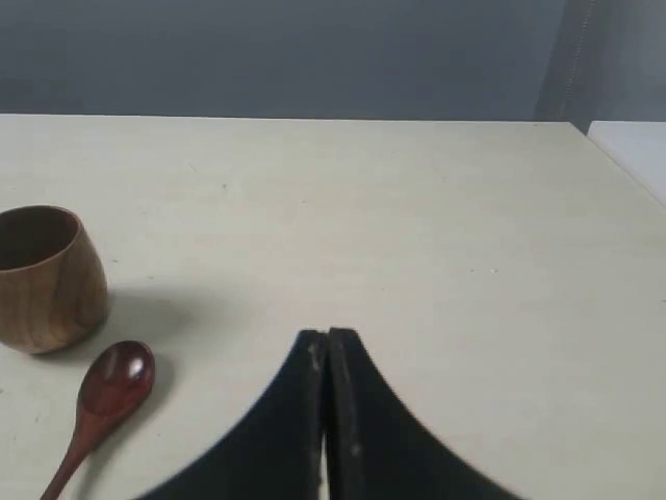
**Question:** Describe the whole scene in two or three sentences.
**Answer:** A brown wooden cup and a dark reddish-brown spoon sit at the left side of a pale, mostly empty tabletop. The dark fingers of a gripper reach in from the bottom of the view, and a plain grey-blue surface is visible behind the table.

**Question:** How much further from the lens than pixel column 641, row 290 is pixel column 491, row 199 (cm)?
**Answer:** The gap is 11.0 centimetres.

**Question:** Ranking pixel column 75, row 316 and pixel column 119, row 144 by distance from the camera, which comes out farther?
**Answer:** That's pixel column 119, row 144.

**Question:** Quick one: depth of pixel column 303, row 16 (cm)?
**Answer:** 83.7 centimetres, roughly.

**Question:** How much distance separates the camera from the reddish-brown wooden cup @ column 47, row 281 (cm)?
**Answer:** 29.7 centimetres from the camera.

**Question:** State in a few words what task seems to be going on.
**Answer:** Possibly picking up the spoon

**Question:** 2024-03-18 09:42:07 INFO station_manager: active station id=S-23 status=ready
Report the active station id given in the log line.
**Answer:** The active station id is S-23.

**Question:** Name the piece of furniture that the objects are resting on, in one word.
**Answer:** Table

